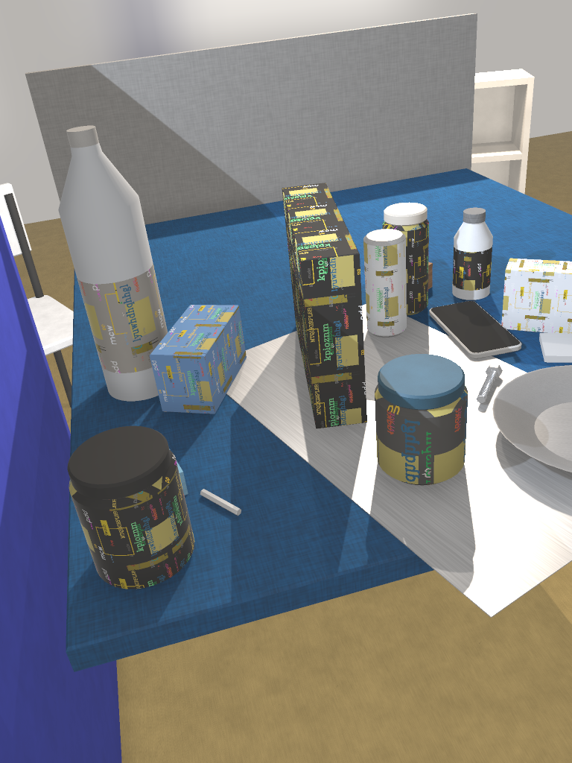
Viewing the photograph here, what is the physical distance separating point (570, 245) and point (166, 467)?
0.86m

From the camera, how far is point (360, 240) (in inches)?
48.63

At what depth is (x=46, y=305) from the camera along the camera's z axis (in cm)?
228.9

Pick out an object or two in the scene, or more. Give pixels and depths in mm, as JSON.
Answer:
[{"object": "jar", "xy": [421, 419], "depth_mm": 598}, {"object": "can", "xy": [385, 282], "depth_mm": 859}]

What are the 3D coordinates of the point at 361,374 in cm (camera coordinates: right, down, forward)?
(7.9, -0.7, 70.8)

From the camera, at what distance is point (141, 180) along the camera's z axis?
4.601 ft

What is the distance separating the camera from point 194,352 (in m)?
0.76

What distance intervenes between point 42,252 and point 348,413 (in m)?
3.93

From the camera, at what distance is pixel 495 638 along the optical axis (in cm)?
154.4

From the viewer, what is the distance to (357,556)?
57.6 centimetres

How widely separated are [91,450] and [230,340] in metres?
0.31

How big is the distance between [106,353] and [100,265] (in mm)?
113

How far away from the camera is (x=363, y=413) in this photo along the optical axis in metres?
0.73

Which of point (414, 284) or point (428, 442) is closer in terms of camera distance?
point (428, 442)

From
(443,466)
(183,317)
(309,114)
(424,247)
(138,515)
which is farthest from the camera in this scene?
(309,114)

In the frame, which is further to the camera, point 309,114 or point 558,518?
point 309,114

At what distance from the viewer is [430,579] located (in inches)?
67.26

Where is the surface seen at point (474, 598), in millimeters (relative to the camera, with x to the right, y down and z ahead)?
(146, 168, 525)
